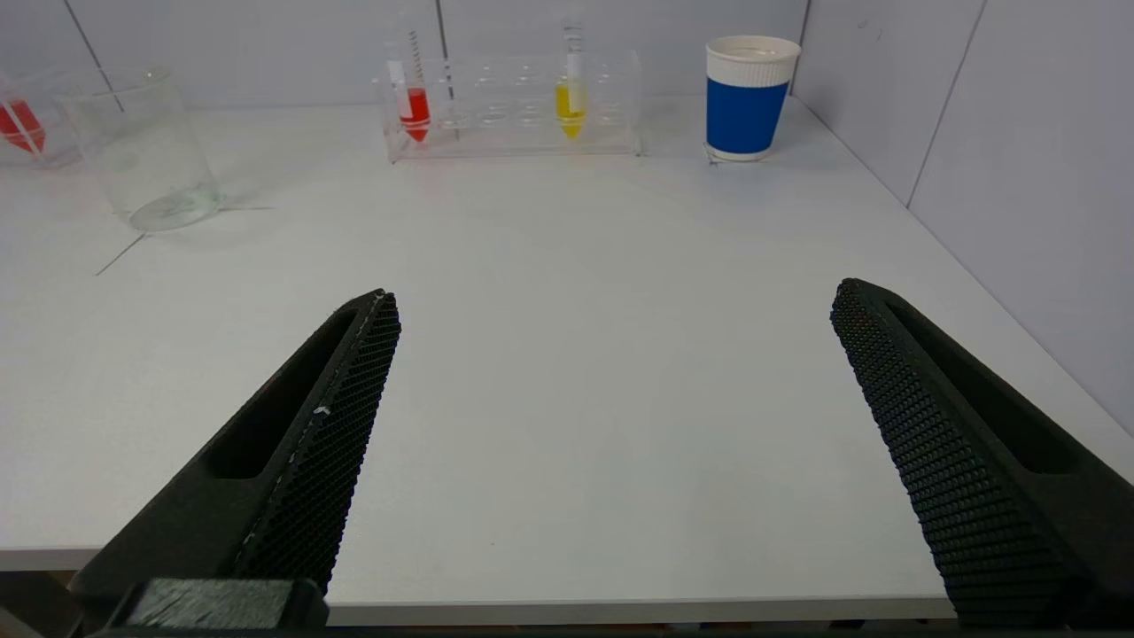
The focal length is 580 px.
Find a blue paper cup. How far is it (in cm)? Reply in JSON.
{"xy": [749, 58], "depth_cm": 45.7}
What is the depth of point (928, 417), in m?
0.088
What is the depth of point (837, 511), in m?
0.237
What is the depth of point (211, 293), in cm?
37.6
